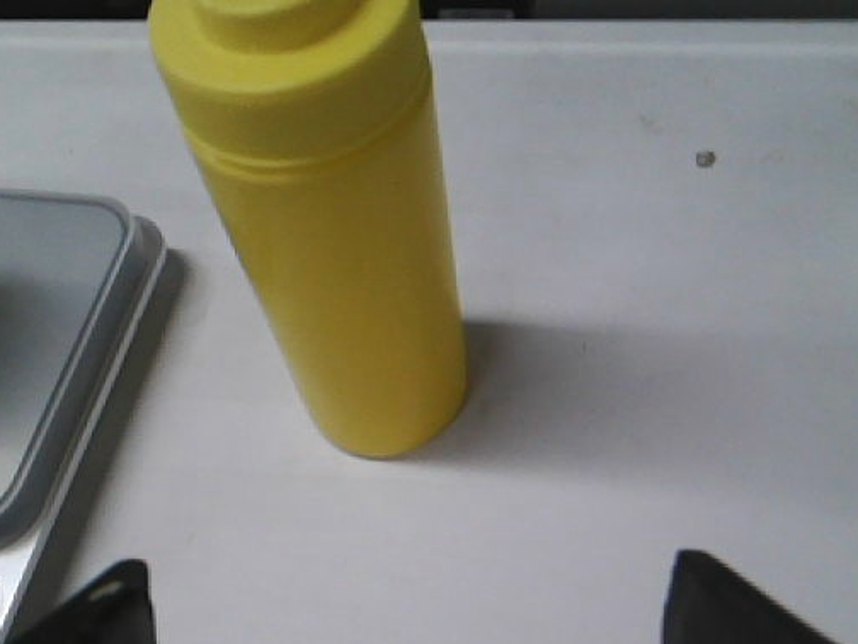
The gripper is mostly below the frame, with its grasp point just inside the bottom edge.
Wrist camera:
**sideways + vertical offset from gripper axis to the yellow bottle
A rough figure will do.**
2 centimeters to the left; 7 centimeters up

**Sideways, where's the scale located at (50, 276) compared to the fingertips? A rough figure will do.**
14 centimeters to the left

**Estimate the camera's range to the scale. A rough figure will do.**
~32 centimeters

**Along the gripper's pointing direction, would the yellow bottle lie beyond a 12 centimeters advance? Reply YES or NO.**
NO

